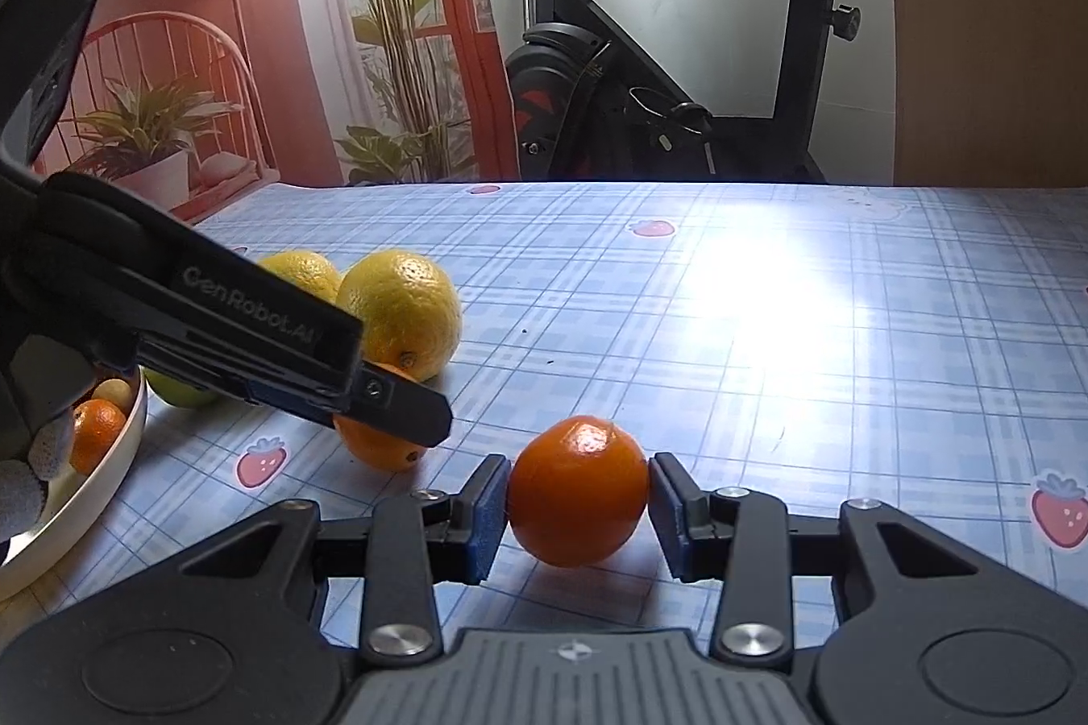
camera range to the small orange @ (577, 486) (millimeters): 131
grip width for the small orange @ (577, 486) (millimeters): 32
